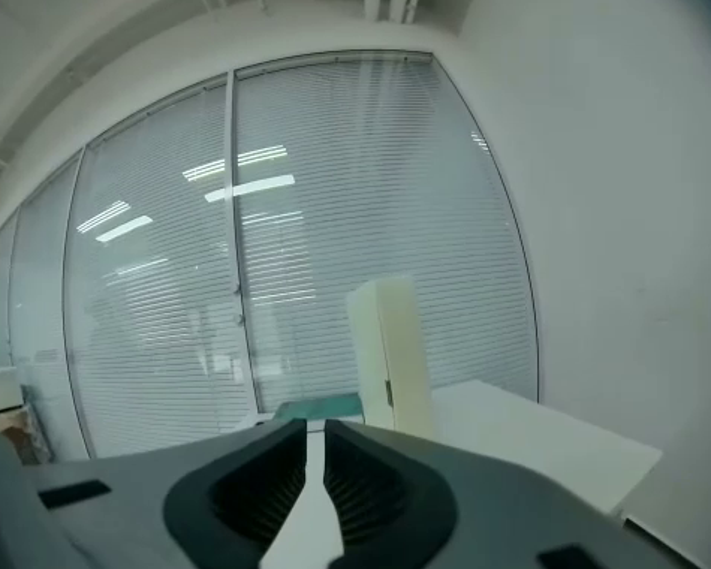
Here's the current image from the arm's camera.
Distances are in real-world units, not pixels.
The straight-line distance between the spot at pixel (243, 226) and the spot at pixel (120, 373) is 0.87 m.
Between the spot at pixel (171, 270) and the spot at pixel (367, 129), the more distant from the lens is the spot at pixel (367, 129).
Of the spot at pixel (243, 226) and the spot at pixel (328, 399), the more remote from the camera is the spot at pixel (243, 226).
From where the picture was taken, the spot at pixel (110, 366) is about 0.62 m away.
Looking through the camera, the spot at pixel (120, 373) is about 0.62 m away.
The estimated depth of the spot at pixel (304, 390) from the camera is 0.69 m.
